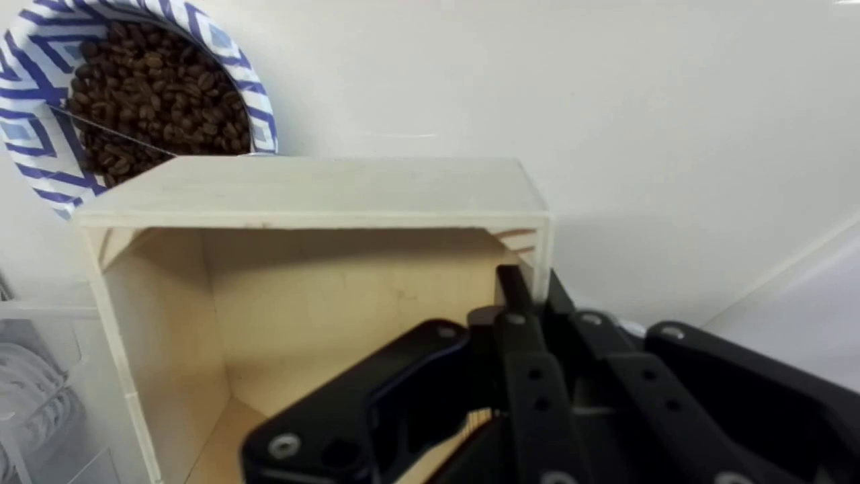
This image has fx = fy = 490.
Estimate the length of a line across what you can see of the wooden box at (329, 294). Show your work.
Real size: about 13.8 cm
Edges: (108, 342), (550, 247)
Apparent size = sqrt((550 - 108)^2 + (342 - 247)^2) = 452 px
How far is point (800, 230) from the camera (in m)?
0.335
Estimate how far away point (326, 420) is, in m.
0.090
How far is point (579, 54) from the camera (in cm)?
29.0
